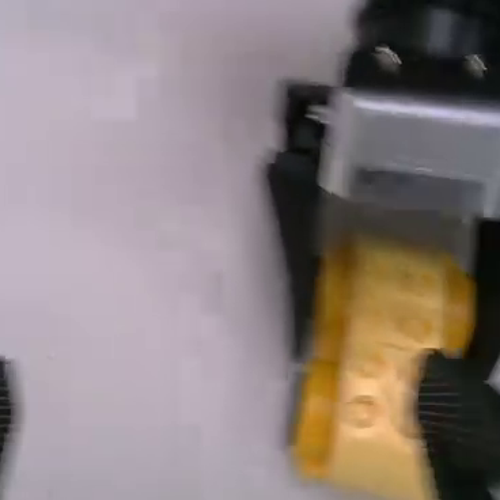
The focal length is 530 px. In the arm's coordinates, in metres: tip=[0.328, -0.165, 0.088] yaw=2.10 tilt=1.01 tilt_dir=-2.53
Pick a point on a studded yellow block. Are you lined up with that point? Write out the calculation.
Studded yellow block: pixel (393, 300)
Going straight down, the gripper lands at: (261, 450)
Gap right in the picture: about 0.049 m
Gap up in the picture: about 0.041 m
Picture right, in the arm's axes = (cos(yaw), sin(yaw)) = (cos(2.10), sin(2.10)) = (-0.505, 0.863)
Picture up, in the arm's axes = (-sin(yaw), cos(yaw)) = (-0.863, -0.505)
Move = gap right * picture right + gap up * picture up = 0.049 * (-0.505, 0.863) + 0.041 * (-0.863, -0.505) = (-0.060, 0.022) m
New position = tip + move = (0.328, -0.165) + (-0.060, 0.022) = (0.268, -0.143) m
Distance to move = sqrt((-0.060)^2 + 0.022^2) = 0.064 m
Lined up (within 0.02 m)? 0.064 >= 0.02, so no
